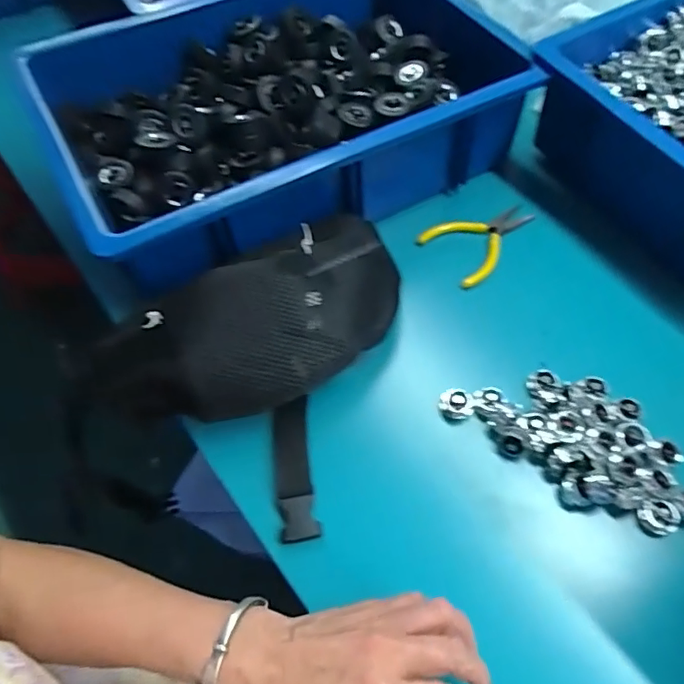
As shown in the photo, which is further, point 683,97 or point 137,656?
point 683,97

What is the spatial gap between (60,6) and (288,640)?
0.78 meters

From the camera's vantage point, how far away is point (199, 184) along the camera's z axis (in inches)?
20.80

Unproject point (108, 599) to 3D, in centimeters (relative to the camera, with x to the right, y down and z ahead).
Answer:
(-14.1, 15.7, 33.3)

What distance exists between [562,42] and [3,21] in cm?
73.2

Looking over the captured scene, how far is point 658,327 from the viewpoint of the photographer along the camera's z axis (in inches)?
21.16

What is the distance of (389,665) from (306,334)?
234mm

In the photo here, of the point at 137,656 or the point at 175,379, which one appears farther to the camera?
the point at 175,379

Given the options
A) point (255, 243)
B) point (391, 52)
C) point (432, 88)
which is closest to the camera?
point (255, 243)

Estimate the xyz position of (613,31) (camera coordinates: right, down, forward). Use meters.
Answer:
(0.283, -0.322, 0.552)

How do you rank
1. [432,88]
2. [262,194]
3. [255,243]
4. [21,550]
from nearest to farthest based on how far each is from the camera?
[21,550]
[262,194]
[255,243]
[432,88]

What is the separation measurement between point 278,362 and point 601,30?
470mm

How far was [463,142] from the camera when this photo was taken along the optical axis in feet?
1.73

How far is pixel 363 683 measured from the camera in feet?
0.92

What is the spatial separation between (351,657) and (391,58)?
0.59 m

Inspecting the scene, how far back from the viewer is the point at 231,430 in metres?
0.43

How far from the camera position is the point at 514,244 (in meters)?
0.56

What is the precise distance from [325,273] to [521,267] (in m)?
0.24

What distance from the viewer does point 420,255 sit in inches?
22.41

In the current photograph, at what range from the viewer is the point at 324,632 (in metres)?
0.31

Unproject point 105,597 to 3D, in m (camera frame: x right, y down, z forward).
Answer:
(-0.143, 0.156, 0.335)

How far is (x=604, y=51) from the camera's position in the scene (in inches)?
21.81

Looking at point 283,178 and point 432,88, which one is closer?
point 283,178
